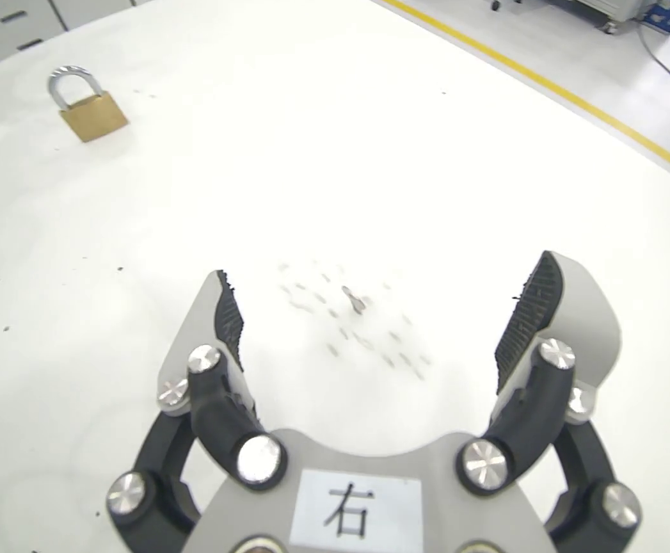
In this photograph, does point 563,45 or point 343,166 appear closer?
point 343,166

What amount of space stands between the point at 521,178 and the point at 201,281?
0.275 m

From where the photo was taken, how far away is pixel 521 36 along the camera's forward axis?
1.775 m

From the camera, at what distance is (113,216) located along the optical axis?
245 mm

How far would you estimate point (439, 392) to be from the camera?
17.8cm

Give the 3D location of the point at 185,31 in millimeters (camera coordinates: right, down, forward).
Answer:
(-193, -316, 369)

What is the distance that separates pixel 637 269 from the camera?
20.8 centimetres

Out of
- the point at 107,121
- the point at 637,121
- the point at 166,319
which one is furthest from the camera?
the point at 637,121

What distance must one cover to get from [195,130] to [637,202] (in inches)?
16.19

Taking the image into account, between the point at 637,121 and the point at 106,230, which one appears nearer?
the point at 106,230

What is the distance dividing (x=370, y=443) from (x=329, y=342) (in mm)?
60

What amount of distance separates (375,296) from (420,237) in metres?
0.060

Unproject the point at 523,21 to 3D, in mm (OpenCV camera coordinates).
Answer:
(1363, -1841, 1879)

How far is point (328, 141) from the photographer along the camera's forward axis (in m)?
0.272

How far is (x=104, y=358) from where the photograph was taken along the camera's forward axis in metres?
0.199

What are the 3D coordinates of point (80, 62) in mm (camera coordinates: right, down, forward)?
(-313, -260, 350)

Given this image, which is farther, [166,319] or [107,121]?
[107,121]

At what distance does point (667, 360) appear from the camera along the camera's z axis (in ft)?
0.584

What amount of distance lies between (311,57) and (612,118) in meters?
1.945

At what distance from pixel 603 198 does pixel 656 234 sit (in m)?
0.050

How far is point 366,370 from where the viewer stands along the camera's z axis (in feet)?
0.605

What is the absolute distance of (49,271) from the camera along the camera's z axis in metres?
0.227

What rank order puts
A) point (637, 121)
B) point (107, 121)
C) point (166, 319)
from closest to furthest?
point (166, 319)
point (107, 121)
point (637, 121)
